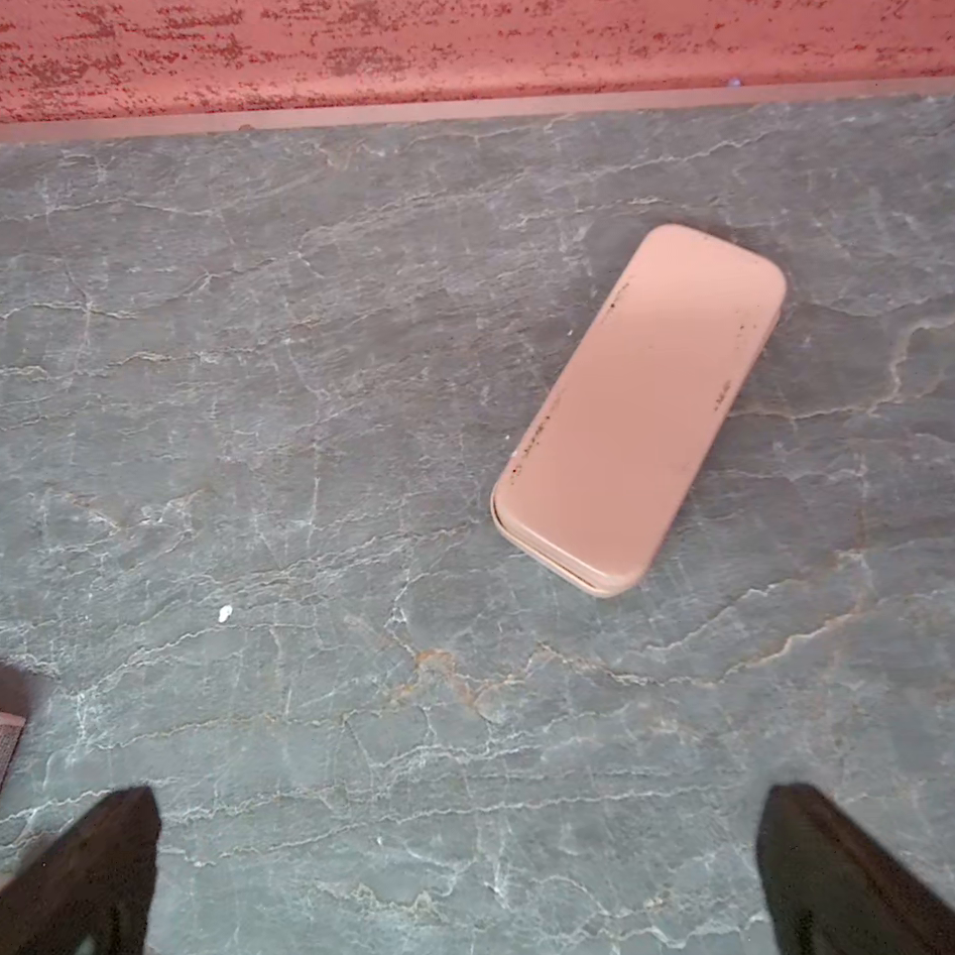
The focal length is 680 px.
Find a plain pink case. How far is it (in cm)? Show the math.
Position in the image: (605, 462)
Edge pixels: (550, 567), (721, 241)
Span in the image = sqrt((721 - 550)^2 + (567 - 241)^2) = 368 px
Real span ≈ 16.4 cm
Distance from the camera = focal length * real span / span in the image = 680 * 16.4 / 368 = 30.3 cm
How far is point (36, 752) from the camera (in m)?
0.291
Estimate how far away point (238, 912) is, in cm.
26.0
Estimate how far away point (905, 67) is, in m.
0.406
